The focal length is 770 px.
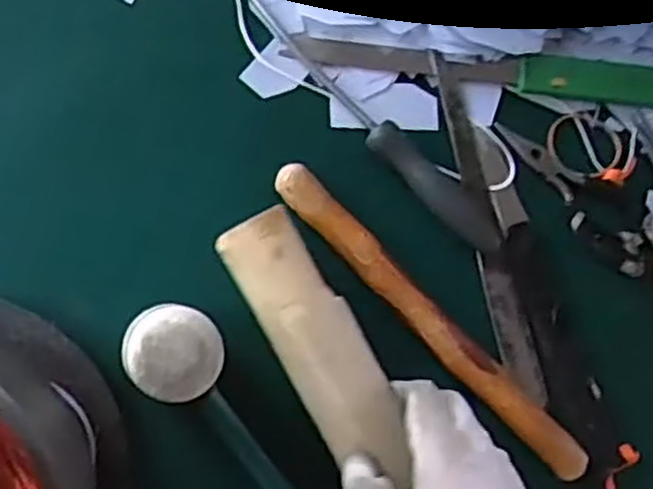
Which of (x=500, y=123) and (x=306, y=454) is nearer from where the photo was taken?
(x=306, y=454)

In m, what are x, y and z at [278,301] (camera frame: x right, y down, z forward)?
(-0.026, 0.030, 0.411)

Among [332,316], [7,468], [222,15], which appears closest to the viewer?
[7,468]

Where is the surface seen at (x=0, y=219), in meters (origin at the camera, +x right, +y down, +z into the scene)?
(-0.187, -0.014, 0.438)

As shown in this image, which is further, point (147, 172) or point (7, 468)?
point (147, 172)

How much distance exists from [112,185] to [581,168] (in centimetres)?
29.2

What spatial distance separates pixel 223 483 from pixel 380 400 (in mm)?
98

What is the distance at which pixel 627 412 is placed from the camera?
1.582 ft

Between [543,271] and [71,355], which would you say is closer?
[71,355]

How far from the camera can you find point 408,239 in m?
0.483

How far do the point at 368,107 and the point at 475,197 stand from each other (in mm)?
87

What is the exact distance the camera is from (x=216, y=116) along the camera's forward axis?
0.467m

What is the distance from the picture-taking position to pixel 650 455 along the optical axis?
47.9 centimetres

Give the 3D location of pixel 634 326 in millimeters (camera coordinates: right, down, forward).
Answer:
(191, 51, 489)

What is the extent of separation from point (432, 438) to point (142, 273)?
18.9cm

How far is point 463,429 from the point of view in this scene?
0.402 m

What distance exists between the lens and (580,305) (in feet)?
1.576

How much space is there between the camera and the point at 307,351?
1.336 feet

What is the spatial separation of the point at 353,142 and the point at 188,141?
0.332 feet

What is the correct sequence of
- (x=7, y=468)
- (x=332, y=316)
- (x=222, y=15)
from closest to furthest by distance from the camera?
1. (x=7, y=468)
2. (x=332, y=316)
3. (x=222, y=15)

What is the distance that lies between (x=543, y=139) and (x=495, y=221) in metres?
0.068

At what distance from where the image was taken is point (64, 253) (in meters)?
0.444

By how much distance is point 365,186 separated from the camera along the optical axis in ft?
1.574
